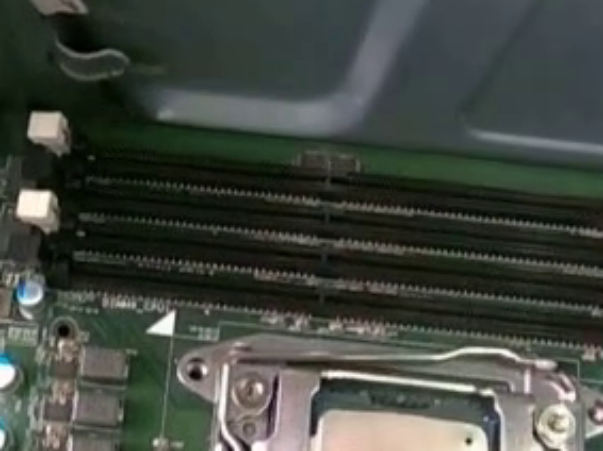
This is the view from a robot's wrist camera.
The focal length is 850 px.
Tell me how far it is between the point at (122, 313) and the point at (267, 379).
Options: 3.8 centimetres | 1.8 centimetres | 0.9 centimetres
3.8 centimetres
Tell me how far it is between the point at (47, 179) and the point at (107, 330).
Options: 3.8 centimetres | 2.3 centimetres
3.8 centimetres
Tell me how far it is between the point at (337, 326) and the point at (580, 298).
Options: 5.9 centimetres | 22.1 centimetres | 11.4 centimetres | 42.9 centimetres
5.9 centimetres
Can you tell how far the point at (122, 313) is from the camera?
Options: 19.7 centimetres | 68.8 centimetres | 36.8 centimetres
19.7 centimetres
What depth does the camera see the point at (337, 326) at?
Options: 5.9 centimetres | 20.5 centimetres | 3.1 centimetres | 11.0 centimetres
20.5 centimetres
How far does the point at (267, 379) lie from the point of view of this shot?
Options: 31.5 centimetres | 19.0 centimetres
19.0 centimetres
